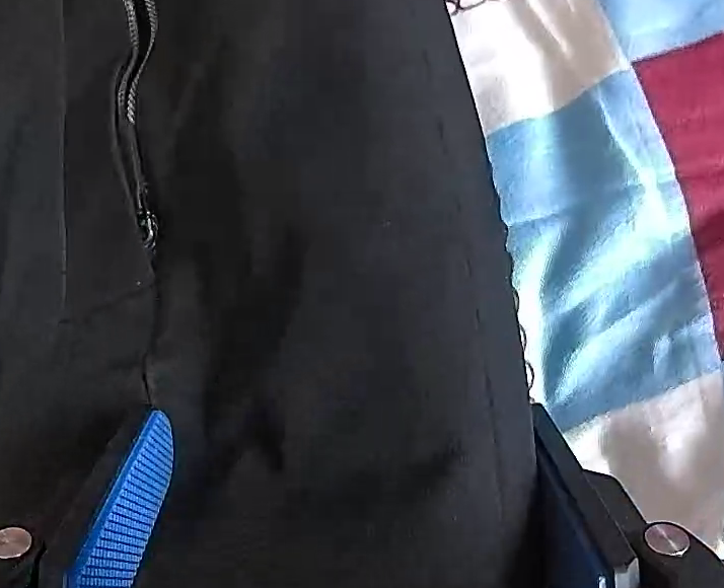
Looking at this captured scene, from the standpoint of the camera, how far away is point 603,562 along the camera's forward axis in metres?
0.072

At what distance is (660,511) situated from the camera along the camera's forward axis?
0.325ft

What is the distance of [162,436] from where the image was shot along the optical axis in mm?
110

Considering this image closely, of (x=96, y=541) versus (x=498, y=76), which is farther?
(x=498, y=76)

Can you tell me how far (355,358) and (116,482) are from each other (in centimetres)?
4.3

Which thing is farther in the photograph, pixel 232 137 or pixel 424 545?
pixel 232 137

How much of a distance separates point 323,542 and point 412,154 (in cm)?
6.8

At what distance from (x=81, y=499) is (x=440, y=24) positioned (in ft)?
0.367

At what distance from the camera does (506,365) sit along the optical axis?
0.098 meters

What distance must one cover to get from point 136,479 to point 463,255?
65 millimetres

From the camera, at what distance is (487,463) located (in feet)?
0.304

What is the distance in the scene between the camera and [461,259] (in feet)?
0.333

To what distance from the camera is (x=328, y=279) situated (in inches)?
4.21

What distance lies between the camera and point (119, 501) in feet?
0.288

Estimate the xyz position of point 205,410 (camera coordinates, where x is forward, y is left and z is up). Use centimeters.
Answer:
(11.7, 3.0, -2.3)

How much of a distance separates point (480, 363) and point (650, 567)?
0.041 metres

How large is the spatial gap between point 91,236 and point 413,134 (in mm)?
87

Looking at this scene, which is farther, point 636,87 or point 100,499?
point 636,87

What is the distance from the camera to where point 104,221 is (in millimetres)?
145

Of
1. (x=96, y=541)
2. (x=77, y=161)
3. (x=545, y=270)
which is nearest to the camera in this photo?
(x=96, y=541)

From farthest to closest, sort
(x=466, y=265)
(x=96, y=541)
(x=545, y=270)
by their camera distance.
(x=545, y=270) > (x=466, y=265) > (x=96, y=541)

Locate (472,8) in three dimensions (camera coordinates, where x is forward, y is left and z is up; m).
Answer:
(0.148, -0.029, 0.073)

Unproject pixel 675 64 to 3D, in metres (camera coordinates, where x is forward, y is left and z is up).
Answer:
(0.117, -0.069, 0.049)
